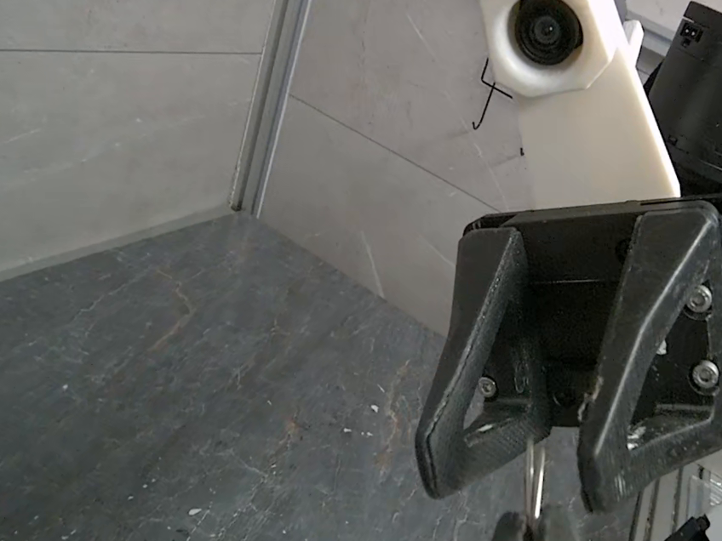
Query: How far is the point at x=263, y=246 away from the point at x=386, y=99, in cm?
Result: 27.2 centimeters
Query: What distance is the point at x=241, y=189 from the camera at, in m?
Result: 1.015 meters
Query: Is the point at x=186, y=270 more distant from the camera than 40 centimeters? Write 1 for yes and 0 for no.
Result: 1
